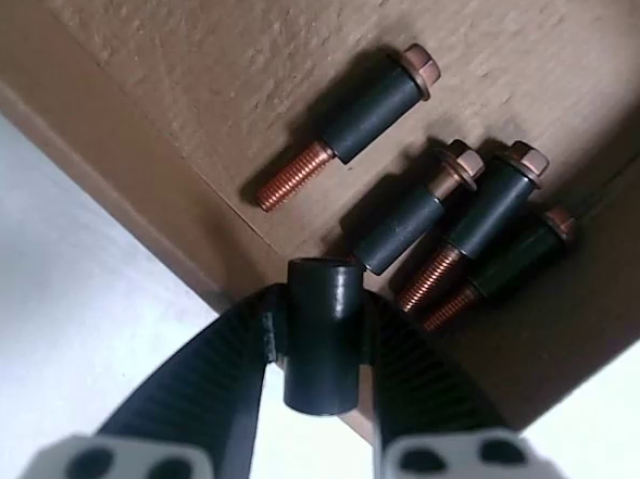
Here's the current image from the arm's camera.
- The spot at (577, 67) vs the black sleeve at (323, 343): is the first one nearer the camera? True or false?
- False.
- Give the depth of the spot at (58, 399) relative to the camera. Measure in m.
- 0.191 m.
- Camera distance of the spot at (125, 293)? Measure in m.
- 0.181 m.
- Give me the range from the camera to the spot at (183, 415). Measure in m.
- 0.087 m.
